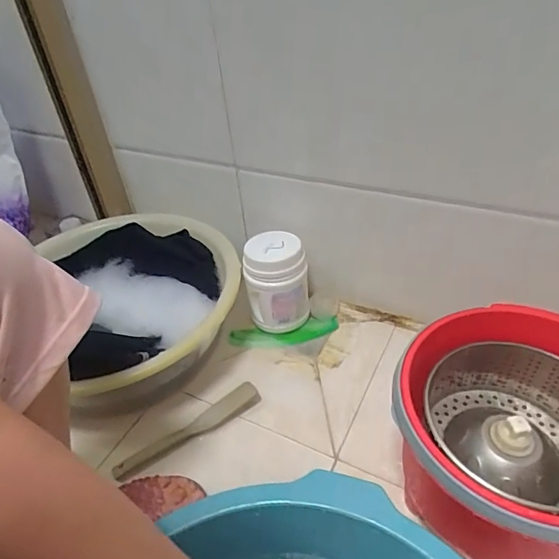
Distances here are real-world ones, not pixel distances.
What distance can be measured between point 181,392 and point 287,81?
0.499 meters

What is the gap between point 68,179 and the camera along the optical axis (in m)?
1.013

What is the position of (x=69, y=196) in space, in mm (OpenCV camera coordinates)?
(-485, -192, 1034)

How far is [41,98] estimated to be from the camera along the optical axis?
867mm

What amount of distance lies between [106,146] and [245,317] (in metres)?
0.444

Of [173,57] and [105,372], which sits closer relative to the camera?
[105,372]

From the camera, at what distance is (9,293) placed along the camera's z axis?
0.329m

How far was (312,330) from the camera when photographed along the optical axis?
828 millimetres

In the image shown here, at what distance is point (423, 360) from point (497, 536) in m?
0.186

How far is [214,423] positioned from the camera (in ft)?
2.221

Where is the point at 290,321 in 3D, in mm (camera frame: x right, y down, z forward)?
(19, 76, 800)

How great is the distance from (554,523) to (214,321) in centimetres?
48.9

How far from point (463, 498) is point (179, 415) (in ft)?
1.496

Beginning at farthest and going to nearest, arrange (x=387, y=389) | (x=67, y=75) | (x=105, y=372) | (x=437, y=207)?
(x=67, y=75) > (x=387, y=389) > (x=437, y=207) > (x=105, y=372)

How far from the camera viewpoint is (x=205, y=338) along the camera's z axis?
2.279 feet

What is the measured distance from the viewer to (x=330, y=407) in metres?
0.683

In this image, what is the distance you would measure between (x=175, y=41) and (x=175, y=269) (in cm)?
38.1

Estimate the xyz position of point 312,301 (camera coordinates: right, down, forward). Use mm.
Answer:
(63, 42, 864)

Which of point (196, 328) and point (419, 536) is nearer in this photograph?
point (419, 536)

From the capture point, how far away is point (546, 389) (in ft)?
1.771

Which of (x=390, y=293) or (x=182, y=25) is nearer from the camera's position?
(x=182, y=25)

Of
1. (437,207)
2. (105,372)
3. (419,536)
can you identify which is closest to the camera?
(419,536)

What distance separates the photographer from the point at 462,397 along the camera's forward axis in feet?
1.875
